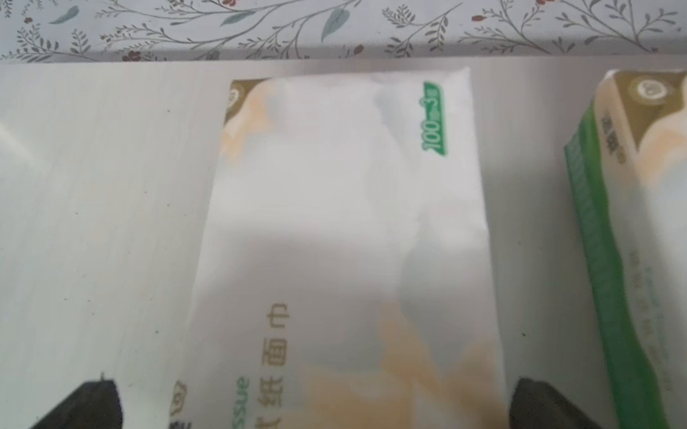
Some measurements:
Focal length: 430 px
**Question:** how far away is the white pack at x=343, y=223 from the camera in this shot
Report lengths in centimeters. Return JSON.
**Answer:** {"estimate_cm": 12.6}

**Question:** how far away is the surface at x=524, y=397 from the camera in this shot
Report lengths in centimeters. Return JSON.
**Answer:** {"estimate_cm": 10.0}

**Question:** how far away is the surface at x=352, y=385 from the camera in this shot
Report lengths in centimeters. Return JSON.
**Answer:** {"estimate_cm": 11.1}

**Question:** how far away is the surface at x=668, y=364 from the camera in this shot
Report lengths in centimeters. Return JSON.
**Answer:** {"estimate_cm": 11.9}

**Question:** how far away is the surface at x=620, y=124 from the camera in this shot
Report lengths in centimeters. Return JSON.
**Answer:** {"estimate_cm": 13.7}

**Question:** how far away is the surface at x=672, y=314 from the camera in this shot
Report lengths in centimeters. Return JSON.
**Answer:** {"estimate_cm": 11.8}

